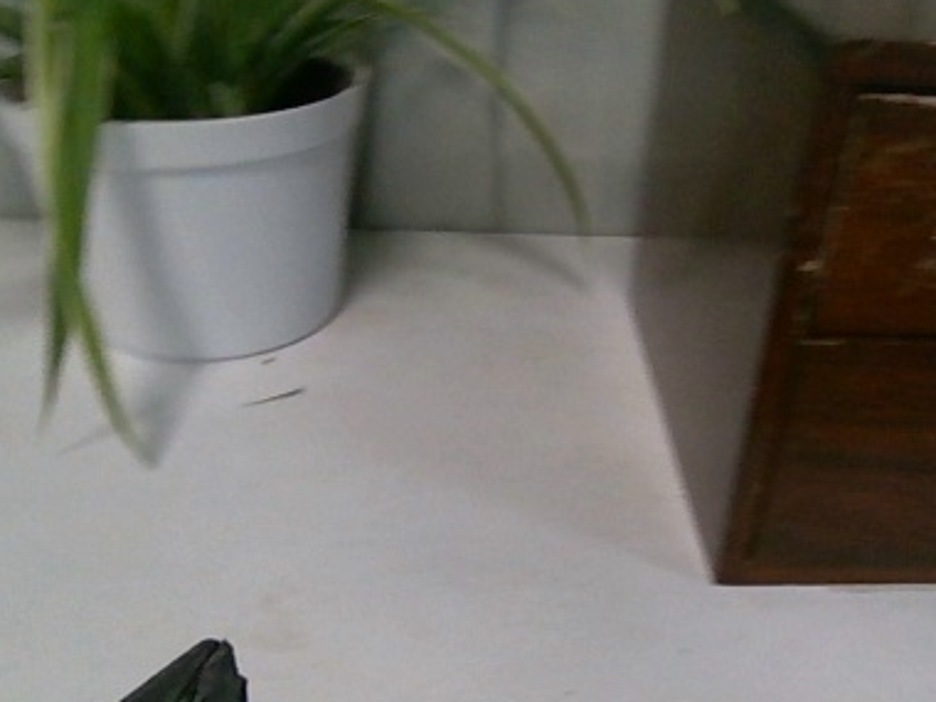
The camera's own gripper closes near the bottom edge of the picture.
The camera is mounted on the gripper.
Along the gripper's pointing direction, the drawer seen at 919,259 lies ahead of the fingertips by 23.8 cm.
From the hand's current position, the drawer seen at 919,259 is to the right.
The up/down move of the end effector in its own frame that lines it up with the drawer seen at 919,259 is 2.6 cm down.
